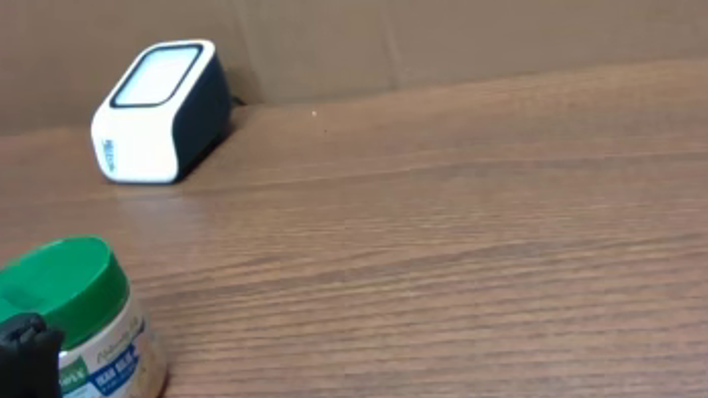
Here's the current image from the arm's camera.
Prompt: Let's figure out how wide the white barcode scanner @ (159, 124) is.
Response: 0.116 m

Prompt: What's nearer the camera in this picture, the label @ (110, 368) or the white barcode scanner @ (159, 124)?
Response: the label

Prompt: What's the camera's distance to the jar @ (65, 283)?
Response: 0.313 m

